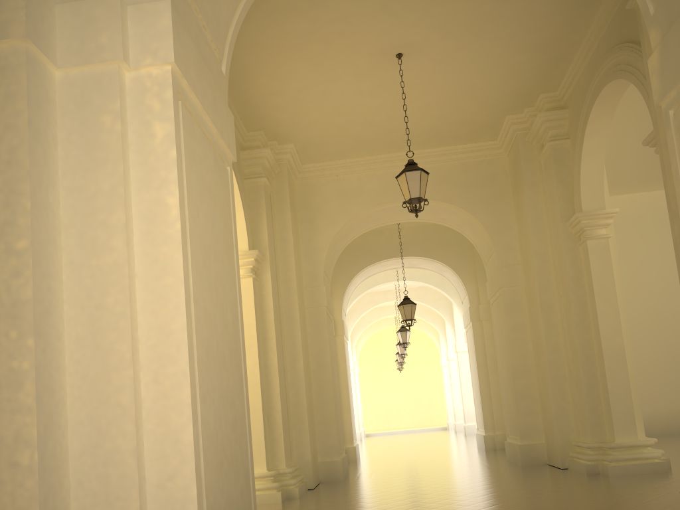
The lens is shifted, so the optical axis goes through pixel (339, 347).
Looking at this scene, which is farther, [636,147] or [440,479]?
[636,147]

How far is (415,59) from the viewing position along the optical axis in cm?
891

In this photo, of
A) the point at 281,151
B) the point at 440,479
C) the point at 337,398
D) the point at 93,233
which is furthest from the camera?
the point at 337,398

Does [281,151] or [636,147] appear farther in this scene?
[636,147]

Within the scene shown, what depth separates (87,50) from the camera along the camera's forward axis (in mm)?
3576

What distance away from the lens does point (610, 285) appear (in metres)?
9.53

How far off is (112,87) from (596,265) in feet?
27.0

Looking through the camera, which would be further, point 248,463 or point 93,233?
point 248,463

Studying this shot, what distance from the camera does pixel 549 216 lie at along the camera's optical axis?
10.6 meters

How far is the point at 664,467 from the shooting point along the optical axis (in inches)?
350

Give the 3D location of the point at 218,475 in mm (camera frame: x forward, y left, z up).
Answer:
(3787, 793, -829)

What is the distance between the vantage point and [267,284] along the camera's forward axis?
1041 centimetres

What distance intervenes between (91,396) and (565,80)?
956cm

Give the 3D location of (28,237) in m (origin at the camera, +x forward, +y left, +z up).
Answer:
(3.19, 1.71, 0.61)

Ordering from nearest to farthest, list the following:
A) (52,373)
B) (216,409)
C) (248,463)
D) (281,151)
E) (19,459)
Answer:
1. (19,459)
2. (52,373)
3. (216,409)
4. (248,463)
5. (281,151)

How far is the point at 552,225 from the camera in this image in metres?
10.6

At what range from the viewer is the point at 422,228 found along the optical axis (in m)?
16.7

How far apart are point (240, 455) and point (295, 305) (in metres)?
6.93

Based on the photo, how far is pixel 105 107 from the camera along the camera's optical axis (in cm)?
356

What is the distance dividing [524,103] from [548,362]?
15.4 ft

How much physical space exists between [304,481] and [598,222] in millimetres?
6777

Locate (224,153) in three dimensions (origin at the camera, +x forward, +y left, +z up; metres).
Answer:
(4.80, 0.96, 1.60)

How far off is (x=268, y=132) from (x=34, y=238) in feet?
27.1
